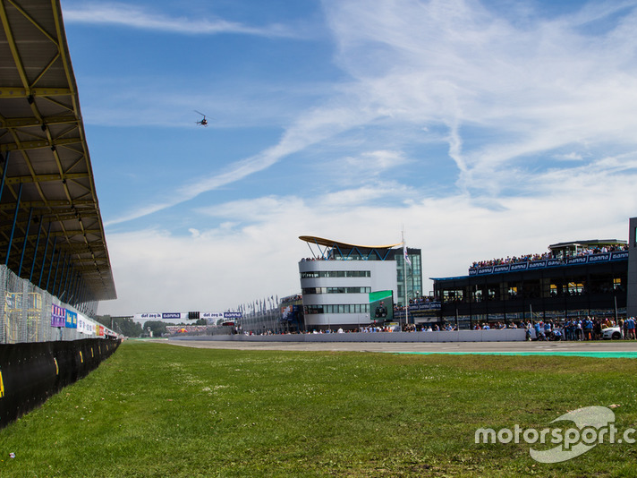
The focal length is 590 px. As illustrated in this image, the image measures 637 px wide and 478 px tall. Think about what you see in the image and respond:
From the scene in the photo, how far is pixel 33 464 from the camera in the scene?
7832mm

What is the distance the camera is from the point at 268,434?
361 inches

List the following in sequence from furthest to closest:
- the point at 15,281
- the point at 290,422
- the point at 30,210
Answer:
the point at 30,210 → the point at 15,281 → the point at 290,422

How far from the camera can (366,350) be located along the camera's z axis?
124 ft

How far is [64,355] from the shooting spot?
17.6m

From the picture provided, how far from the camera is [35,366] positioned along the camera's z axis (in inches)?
515

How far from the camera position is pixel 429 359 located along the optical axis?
2389 cm

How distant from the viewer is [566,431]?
769cm

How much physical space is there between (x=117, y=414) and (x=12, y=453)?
13.5ft

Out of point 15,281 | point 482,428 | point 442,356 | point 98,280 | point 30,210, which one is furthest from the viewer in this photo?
point 98,280

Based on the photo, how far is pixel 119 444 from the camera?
29.4 feet

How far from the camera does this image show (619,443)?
696 centimetres

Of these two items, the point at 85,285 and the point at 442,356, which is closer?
the point at 442,356

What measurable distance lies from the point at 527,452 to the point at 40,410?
10314 mm

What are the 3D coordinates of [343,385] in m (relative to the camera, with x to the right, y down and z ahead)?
(0.68, 3.88, 15.68)

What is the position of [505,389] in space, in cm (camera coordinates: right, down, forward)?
(390, 313, 1222)

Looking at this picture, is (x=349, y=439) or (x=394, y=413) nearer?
(x=349, y=439)

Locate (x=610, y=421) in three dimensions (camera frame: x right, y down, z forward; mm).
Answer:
(4007, 2496, 8034)

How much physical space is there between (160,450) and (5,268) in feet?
25.8

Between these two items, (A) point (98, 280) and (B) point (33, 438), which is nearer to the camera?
(B) point (33, 438)

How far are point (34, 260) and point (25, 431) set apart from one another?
32.7 metres

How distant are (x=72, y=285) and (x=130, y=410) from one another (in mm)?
58613

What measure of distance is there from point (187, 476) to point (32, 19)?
13.7 meters
